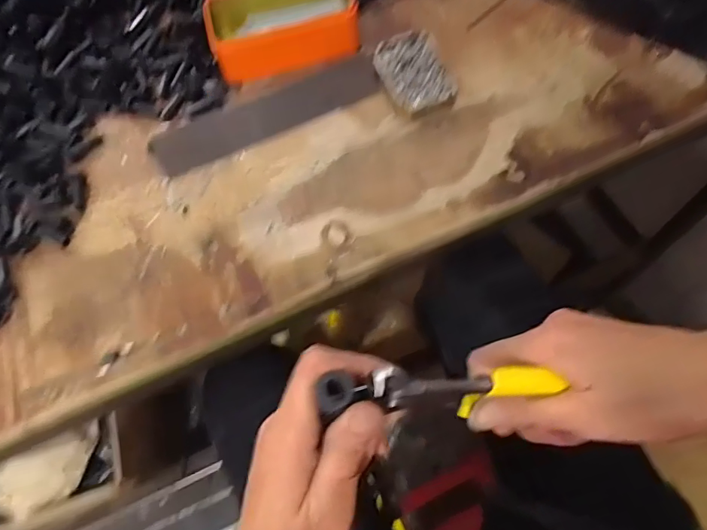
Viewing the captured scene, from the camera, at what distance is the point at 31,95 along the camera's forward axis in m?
0.48

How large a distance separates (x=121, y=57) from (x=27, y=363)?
31.0 cm

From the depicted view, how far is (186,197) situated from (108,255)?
83 mm

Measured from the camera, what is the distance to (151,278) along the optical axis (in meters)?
0.41

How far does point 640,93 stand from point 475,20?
180 millimetres

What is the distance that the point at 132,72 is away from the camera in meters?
0.49

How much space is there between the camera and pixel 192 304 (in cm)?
39.7

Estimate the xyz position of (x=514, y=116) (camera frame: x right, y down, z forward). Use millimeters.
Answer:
(148, -137, 446)

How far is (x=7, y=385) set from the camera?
1.250 feet

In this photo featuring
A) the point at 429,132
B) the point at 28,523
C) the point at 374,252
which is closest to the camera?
the point at 374,252

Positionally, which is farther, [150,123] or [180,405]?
[180,405]

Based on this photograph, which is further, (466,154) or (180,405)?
(180,405)

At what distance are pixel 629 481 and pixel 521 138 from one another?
0.31m

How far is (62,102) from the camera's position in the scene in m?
0.48

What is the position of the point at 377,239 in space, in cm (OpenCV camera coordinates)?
(2.0, -2.2, 41.0)

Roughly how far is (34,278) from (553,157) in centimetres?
46.1

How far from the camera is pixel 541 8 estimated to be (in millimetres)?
481

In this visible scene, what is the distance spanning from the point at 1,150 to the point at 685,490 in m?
0.93

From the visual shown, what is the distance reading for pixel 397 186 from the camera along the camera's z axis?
0.43 meters

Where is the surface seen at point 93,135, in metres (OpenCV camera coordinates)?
(-0.252, -0.125, 0.469)

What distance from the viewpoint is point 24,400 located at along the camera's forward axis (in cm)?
37.5

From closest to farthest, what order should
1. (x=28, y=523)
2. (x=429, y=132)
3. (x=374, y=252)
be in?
(x=374, y=252) → (x=429, y=132) → (x=28, y=523)
